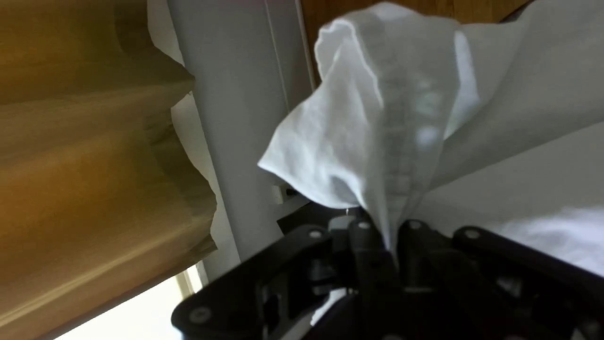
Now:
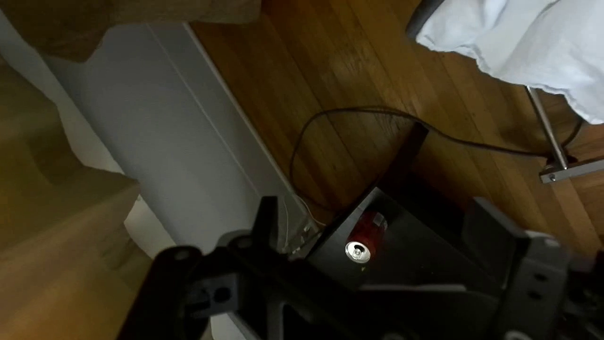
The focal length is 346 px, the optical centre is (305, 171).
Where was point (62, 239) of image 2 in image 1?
[120, 103]
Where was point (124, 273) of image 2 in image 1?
[158, 151]
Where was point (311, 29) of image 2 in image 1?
out of view
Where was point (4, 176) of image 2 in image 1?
[89, 30]
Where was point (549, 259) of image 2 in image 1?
on the gripper
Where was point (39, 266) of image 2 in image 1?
[96, 117]
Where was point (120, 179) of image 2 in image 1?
[180, 70]
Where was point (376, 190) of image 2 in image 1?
hidden
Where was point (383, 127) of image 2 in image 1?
hidden
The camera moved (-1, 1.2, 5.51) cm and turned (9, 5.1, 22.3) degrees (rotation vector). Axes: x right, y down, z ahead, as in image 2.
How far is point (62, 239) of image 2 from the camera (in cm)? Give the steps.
Match in image 1: (120, 103)
Lens distortion: small
With the camera's turn undone = (120, 103) rotated by (-9, -5.1, -22.3) degrees = (77, 240)
Disparity in x = 77 - 62 = 15 px
Pixels from centre = 77 - 305 = -228 px
Depth = (focal length * move right - pixels from centre * move ahead) / disparity = (346 * (-1) - (-228) * 5.51) / 15 = (-346 - (-1256.28)) / 15 = 910.28 / 15 = 60.7 cm
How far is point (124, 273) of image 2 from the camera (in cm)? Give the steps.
Match in image 1: (158, 151)
Lens distortion: small
With the camera's turn undone = (158, 151) rotated by (-9, -5.1, -22.3) degrees = (132, 272)
Disparity in x = 132 - 124 = 8 px, too small to triangulate
Depth ~ 77.4 cm
